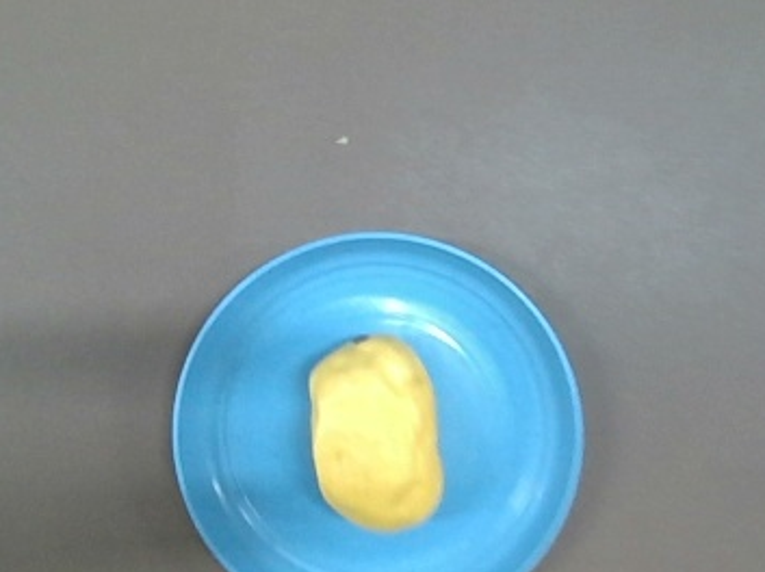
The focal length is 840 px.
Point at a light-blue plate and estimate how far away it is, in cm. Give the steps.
Position in the image: (510, 419)
Endpoints: (174, 434), (581, 434)
Size in the image = 581 − 174 = 407 px
Actual size ≈ 19.6 cm
Depth = focal length × actual size ÷ size in the image = 840 × 19.6 ÷ 407 = 40.5 cm
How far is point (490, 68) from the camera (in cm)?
40.3
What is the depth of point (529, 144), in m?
0.408
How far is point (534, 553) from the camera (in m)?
0.411
